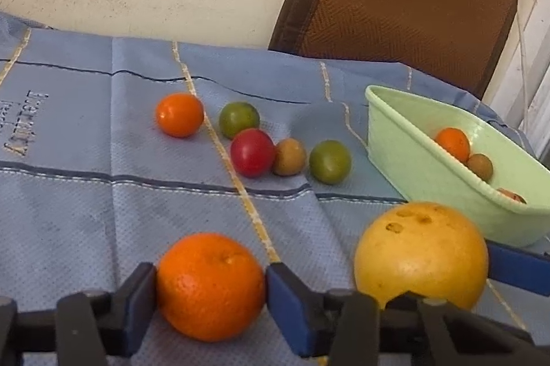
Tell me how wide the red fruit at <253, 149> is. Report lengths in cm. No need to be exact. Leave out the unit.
3
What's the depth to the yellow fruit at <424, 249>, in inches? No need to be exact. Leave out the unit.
6
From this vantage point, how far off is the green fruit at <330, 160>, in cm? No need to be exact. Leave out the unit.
27
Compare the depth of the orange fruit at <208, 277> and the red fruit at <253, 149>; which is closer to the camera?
orange fruit
